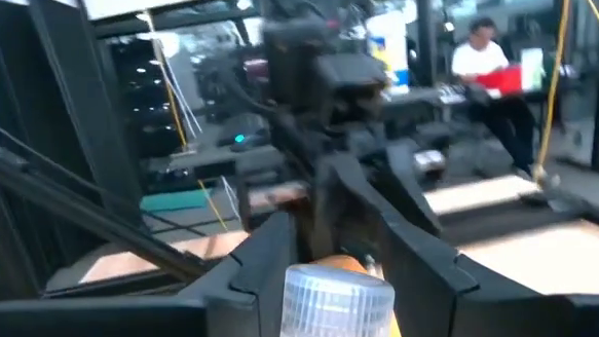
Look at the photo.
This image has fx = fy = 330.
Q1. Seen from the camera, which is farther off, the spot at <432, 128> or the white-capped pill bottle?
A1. the spot at <432, 128>

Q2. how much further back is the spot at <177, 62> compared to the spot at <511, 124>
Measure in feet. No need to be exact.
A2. 2 feet

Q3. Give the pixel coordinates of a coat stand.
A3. I don't see the coat stand anywhere in the frame.

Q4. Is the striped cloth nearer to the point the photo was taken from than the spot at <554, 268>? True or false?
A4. I can't find the striped cloth in this picture.

